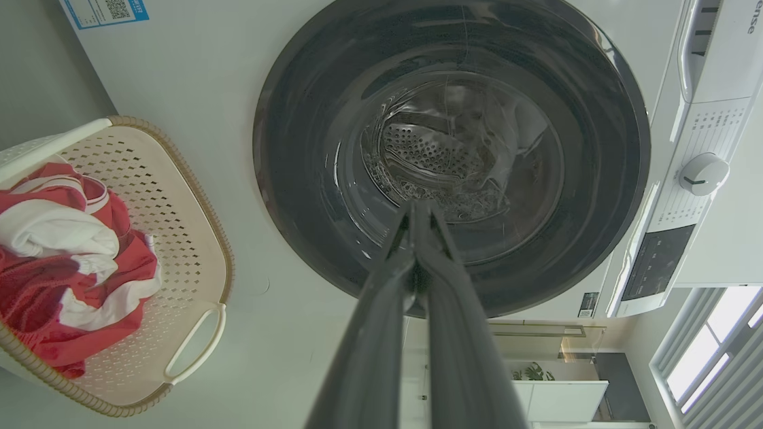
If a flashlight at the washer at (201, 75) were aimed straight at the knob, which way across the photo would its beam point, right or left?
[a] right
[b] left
a
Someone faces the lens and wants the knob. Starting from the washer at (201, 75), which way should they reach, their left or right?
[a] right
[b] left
b
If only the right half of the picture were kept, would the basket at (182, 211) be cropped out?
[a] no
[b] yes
b
